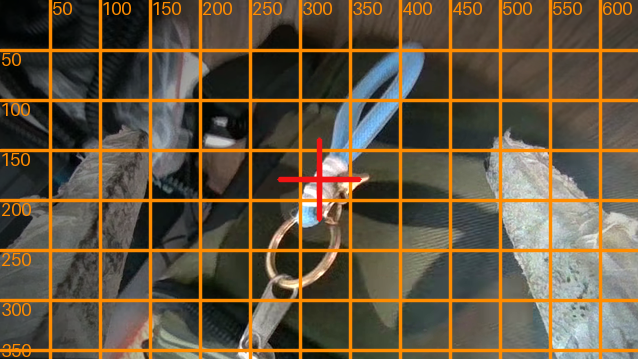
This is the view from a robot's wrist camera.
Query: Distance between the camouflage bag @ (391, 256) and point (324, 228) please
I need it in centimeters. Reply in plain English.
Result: My estimate is 2.7 cm.
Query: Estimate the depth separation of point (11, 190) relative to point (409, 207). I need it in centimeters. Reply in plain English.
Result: It's 23.2 cm deeper.
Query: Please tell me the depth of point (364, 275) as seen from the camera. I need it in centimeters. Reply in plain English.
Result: It's about 16.4 cm away.
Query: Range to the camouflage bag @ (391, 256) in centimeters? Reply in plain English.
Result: About 16.8 cm from the camera.
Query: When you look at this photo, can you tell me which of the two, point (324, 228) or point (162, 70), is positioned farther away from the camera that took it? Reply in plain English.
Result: The farther one is point (162, 70).
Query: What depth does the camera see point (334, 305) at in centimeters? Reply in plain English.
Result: 15.8 cm.
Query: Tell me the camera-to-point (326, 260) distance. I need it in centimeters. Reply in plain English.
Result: It's roughly 15.5 cm from the lens.
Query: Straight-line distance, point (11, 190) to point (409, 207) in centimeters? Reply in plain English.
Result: Best guess: 41.3 cm.
